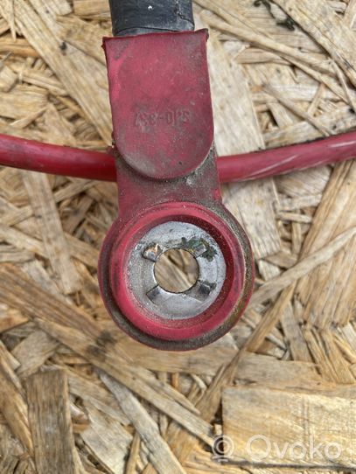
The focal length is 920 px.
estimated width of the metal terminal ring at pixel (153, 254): 0.02 m
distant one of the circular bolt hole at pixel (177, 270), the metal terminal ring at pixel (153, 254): The circular bolt hole
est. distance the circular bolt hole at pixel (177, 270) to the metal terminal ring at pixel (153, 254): 0.03 m
